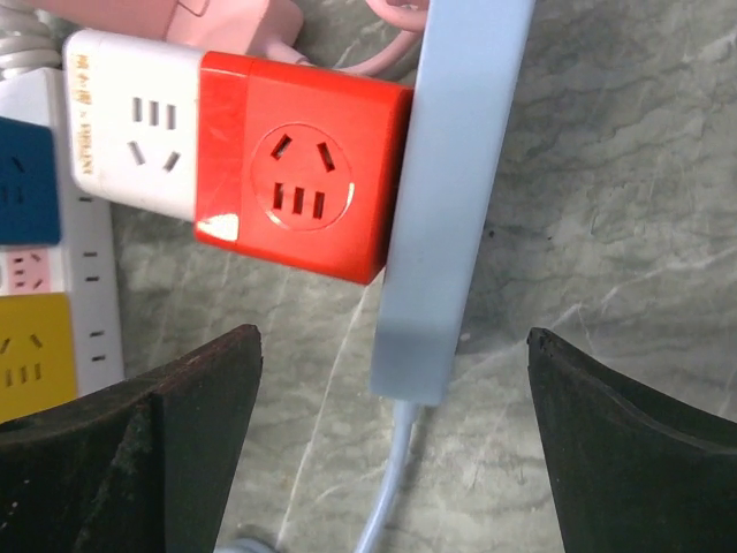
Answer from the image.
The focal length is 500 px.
> Drawing a vertical line through the white cube located at column 134, row 126, how many of the red cube located at column 301, row 179 and the white cube located at column 134, row 126 lie strictly to its right in the picture: one or none?
one
> If a scanner moves across this frame right to left, which of the light blue power strip or the white cube located at column 134, row 126 gets scanned earlier?
the light blue power strip
